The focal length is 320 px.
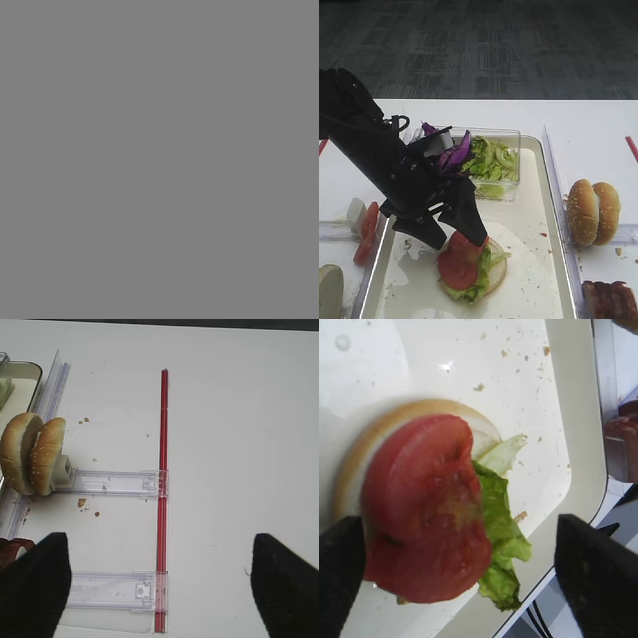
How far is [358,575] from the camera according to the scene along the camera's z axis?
106 millimetres

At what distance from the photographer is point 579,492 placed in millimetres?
256

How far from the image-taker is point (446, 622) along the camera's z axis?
0.209m

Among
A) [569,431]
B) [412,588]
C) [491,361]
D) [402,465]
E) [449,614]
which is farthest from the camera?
[569,431]

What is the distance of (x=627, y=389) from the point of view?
0.279m

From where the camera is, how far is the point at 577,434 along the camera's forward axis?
23.0cm

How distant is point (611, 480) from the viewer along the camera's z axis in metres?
0.303

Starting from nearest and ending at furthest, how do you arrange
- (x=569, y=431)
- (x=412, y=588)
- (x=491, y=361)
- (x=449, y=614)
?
(x=412, y=588)
(x=491, y=361)
(x=449, y=614)
(x=569, y=431)

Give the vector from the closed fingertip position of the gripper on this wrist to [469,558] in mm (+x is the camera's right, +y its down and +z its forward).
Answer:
(2, 16, 35)

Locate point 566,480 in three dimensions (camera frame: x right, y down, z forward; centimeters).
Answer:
(6.7, 0.1, 25.5)

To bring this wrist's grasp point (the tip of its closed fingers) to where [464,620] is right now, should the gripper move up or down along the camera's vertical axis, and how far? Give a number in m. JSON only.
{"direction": "down", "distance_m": 0.067}

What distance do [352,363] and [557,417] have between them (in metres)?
0.145

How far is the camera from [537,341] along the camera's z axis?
0.190 meters

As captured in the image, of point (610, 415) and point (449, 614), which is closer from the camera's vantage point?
point (449, 614)

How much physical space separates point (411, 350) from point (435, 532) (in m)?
0.079

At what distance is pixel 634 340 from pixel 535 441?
130mm

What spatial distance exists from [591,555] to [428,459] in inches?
2.72

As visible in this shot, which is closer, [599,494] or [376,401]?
[376,401]

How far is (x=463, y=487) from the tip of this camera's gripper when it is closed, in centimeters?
2.8

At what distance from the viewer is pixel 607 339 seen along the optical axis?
0.212 metres

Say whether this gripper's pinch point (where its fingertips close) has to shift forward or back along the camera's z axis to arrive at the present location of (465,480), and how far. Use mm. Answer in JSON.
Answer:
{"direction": "forward", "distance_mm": 22}

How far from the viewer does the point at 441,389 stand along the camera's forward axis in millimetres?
154

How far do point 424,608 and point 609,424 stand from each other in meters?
0.173

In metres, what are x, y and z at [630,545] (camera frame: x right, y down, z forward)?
(0.182, 0.080, 0.411)

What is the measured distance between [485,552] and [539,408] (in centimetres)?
9.9

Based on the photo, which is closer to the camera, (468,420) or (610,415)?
(468,420)

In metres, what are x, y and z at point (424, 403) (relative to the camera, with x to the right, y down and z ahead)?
(-0.024, -0.033, 0.140)
